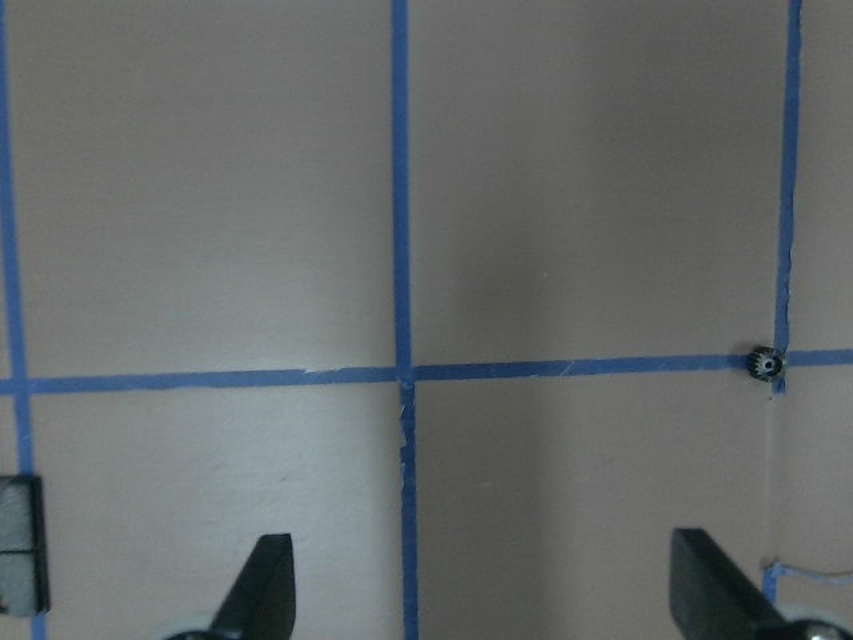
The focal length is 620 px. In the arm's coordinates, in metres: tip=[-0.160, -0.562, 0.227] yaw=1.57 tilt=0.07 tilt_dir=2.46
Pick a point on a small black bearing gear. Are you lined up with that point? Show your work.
Small black bearing gear: at (765, 360)
Going straight down, the gripper lands at: (437, 390)
Error right in the picture ≈ 0.210 m
Error up in the picture ≈ 0.015 m
Picture right, in the arm's axes = (cos(yaw), sin(yaw)) = (cos(1.57), sin(1.57)) = (0.001, 1.000)
Picture up, in the arm's axes = (-sin(yaw), cos(yaw)) = (-1.000, 0.001)
Move = error right × picture right + error up × picture up = 0.210 × (0.001, 1.000) + 0.015 × (-1.000, 0.001) = (-0.015, 0.210) m
Target = tip + move = (-0.160, -0.562) + (-0.015, 0.210) = (-0.175, -0.352) m
Length of the move = √((-0.015)² + 0.210²) = 0.211 m
Lined up (within 0.02 m)? 0.211 ≥ 0.02, so no
